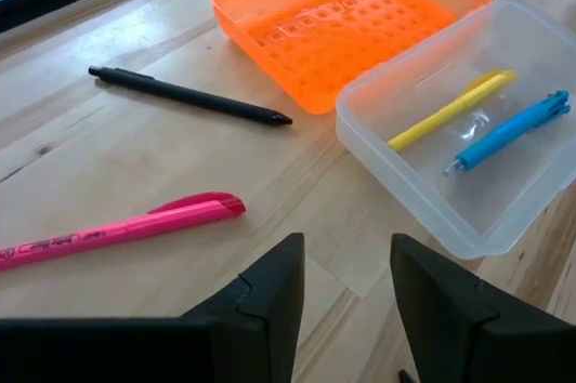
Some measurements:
Query: Compared with the black pen at (117, 76), does the pink highlighter at (206, 208) have more room between it and the photo's top edge?
1: no
2: yes
Result: 2: yes
Query: When shrinking the frame from the right edge only, which survives the crop longest, the black pen at (117, 76) or the blue pen at (552, 107)?
1: the blue pen
2: the black pen
Result: 2: the black pen
Query: If this photo were flipped vertically, would the black pen at (117, 76) appear on the left or right side of the gripper?
1: left
2: right
Result: 1: left
Query: If every pixel's x is replaced by image width minus x, does the blue pen at (552, 107) then sit to the left or right of the pink highlighter at (206, 208)?
1: right
2: left
Result: 2: left
